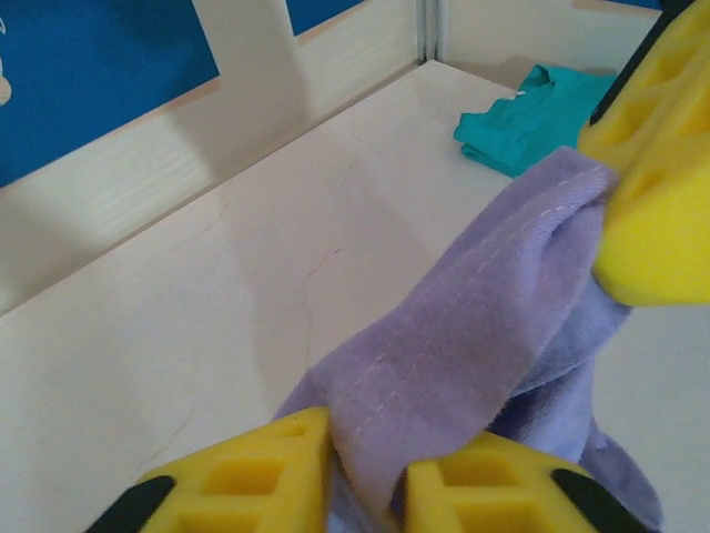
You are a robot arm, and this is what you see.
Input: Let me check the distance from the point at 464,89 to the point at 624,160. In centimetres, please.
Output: 68.8
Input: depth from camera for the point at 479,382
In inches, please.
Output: 2.8
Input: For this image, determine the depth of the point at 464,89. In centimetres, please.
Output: 70.1
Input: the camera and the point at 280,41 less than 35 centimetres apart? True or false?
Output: false
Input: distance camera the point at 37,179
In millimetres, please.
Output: 480
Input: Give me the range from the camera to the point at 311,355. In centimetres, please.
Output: 43.0
